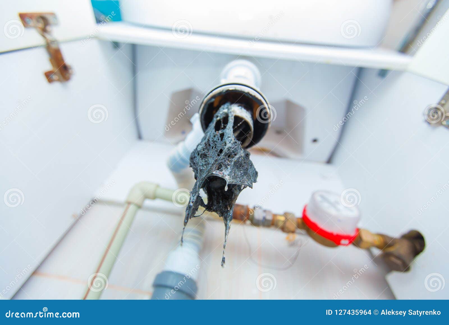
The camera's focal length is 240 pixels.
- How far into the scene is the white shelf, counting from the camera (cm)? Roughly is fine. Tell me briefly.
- In this image, the depth of the white shelf is roughly 37 cm.
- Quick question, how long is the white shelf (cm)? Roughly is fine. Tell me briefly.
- Taking its longest dimension, the white shelf measures about 48 cm.
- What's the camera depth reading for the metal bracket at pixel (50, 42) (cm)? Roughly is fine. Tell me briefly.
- The metal bracket at pixel (50, 42) appears at a camera distance of 31 cm.
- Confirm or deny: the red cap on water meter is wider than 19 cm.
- No.
